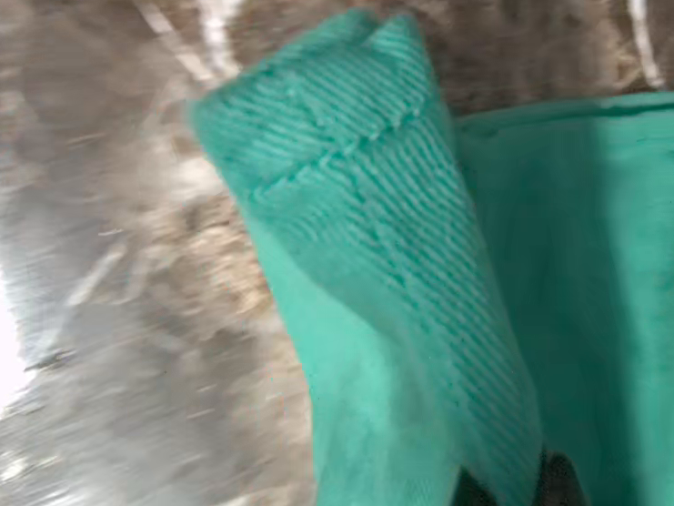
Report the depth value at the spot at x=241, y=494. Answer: 26 cm.
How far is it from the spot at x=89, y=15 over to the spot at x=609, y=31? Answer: 19 cm.
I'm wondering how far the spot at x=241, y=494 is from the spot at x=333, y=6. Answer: 17 cm.
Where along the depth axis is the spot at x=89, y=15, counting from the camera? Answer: 23 cm.
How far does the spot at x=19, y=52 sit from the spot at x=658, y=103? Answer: 24 cm.
